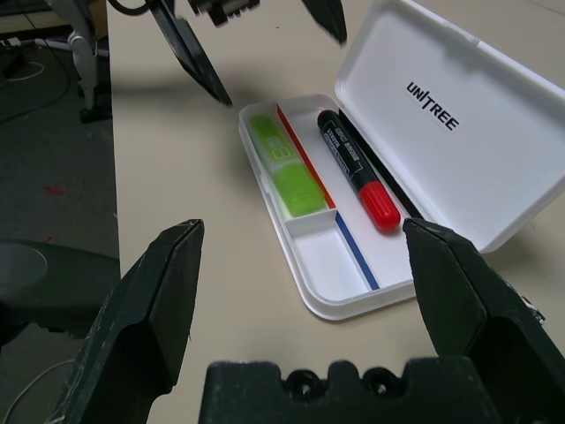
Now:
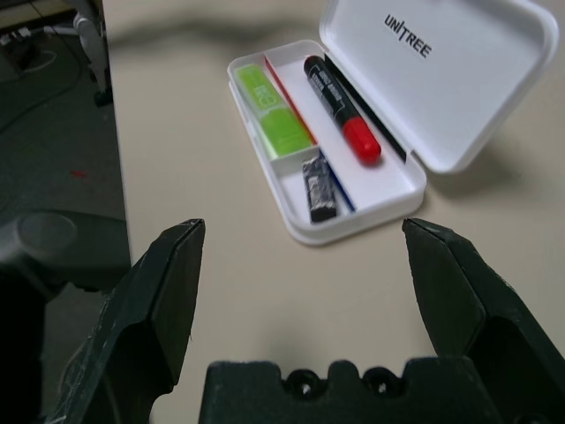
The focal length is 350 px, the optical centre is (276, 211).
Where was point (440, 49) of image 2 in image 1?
[467, 125]
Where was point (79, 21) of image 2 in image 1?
[73, 38]
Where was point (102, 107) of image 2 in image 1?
[87, 124]
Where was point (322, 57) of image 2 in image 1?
[337, 113]
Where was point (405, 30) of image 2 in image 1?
[430, 100]
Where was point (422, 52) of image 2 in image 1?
[448, 125]
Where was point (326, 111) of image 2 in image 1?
[341, 170]
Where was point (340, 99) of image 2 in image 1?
[357, 160]
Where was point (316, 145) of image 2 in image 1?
[333, 208]
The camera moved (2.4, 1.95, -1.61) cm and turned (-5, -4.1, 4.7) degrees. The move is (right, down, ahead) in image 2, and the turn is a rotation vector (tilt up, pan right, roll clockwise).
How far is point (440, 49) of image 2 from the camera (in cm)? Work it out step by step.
Same point in image 1: (467, 125)
Lens distortion: small
Corrected for the turn = (467, 125) rotated by (5, 4.1, -4.7) degrees = (497, 70)
Parallax in x = 497 - 440 = 57 px
Pixels from centre = 497 - 276 = 221 px
Depth = (focal length · move right - pixels from centre · move ahead) / parallax = (350 · 2.4 - 221 · (-1.61)) / 57 = (840 - (-355.81)) / 57 = 1195.81 / 57 = 21.0 cm
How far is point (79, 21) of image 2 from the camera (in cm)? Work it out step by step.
Same point in image 1: (73, 38)
Lens distortion: small
Corrected for the turn = (73, 38) rotated by (5, 4.1, -4.7) degrees = (82, 23)
Parallax in x = 82 - 79 = 3 px, too small to triangulate
Depth by eye ≈ 134.3 cm
